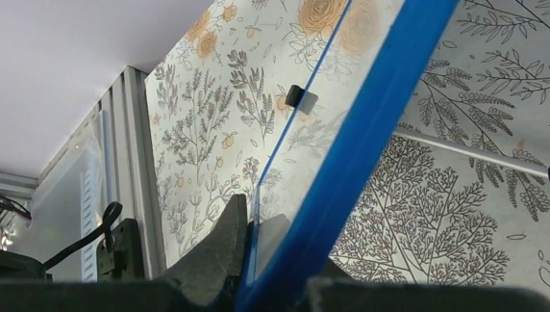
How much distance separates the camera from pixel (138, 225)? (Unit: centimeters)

Looks like 40.8 centimeters.

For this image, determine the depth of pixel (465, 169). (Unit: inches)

That's 8.5 inches.

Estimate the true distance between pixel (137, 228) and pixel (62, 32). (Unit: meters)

Just about 0.243 meters.

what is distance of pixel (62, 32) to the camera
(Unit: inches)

18.1 inches from the camera.

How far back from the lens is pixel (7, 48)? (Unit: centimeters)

Estimated at 45.8 centimeters.

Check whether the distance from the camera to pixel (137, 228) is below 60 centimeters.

Yes.

